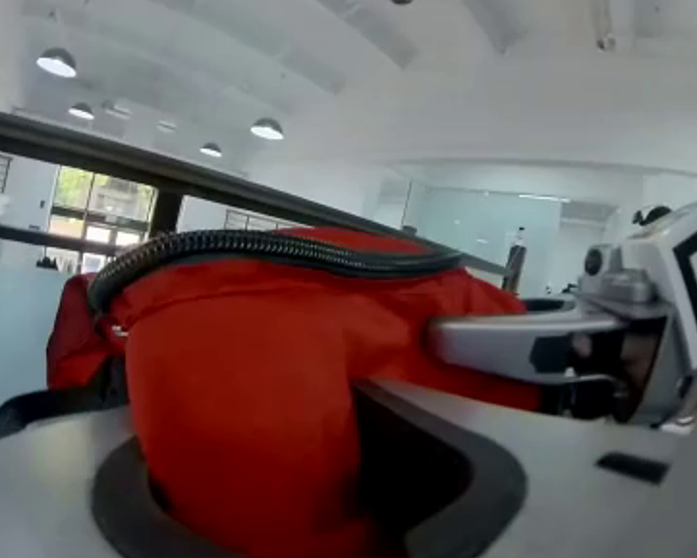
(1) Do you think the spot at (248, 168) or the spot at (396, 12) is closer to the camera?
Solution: spot at (396, 12)
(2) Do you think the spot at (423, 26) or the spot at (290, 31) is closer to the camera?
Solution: spot at (423, 26)
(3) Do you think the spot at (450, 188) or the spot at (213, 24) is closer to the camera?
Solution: spot at (213, 24)
